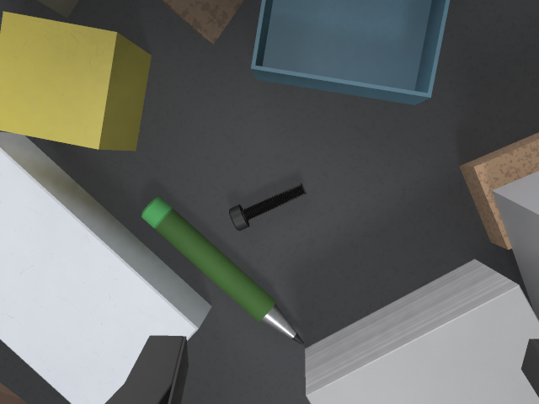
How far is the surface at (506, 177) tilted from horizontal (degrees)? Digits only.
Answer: 0
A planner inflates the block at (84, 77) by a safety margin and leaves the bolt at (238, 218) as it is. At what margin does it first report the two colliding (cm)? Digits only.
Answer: 5.3
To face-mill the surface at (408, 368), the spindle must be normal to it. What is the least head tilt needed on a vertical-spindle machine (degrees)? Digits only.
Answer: 0
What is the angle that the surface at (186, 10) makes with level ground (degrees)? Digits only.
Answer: 57
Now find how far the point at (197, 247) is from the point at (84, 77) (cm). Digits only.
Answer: 8.6
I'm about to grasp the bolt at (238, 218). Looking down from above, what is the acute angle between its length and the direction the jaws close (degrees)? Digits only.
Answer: 25
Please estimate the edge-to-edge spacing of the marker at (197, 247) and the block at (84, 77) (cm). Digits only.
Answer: 2.5
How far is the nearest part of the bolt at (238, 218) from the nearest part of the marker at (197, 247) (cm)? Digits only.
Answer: 1.3
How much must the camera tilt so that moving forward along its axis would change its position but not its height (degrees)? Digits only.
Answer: 84
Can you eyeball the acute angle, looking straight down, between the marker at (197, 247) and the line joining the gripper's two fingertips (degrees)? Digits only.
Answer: 41
